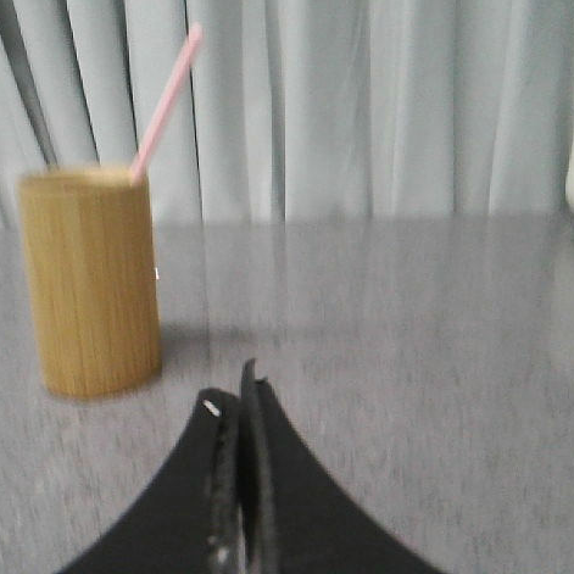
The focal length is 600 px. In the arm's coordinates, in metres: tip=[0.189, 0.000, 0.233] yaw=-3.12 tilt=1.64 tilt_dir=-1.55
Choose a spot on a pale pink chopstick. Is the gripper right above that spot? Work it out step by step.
Pale pink chopstick: at (189, 49)
Going straight down, the gripper lands: below the picture
Gap right in the picture ≈ -0.018 m
Gap up in the picture ≈ 0.259 m
Picture right, in the arm's axes = (cos(yaw), sin(yaw)) = (cos(-3.12), sin(-3.12)) = (-1.000, -0.022)
Picture up, in the arm's axes = (-sin(yaw), cos(yaw)) = (0.022, -1.000)
Move = gap right × picture right + gap up × picture up = -0.018 × (-1.000, -0.022) + 0.259 × (0.022, -1.000) = (0.024, -0.259) m
New position = tip + move = (0.189, 0.000) + (0.024, -0.259) = (0.213, -0.259) m
Distance to move = √(0.024² + (-0.259)²) = 0.260 m
Lined up (within 0.02 m)? 0.260 ≥ 0.02, so no
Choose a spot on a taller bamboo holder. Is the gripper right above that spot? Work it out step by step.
Taller bamboo holder: at (87, 233)
Going straight down, the gripper lands: below the picture
Gap right in the picture ≈ -0.086 m
Gap up in the picture ≈ 0.233 m
Picture right, in the arm's axes = (cos(yaw), sin(yaw)) = (cos(-3.12), sin(-3.12)) = (-1.000, -0.022)
Picture up, in the arm's axes = (-sin(yaw), cos(yaw)) = (0.022, -1.000)
Move = gap right × picture right + gap up × picture up = -0.086 × (-1.000, -0.022) + 0.233 × (0.022, -1.000) = (0.091, -0.231) m
New position = tip + move = (0.189, 0.000) + (0.091, -0.231) = (0.280, -0.231) m
Distance to move = √(0.091² + (-0.231)²) = 0.248 m
Lined up (within 0.02 m)? 0.248 ≥ 0.02, so no
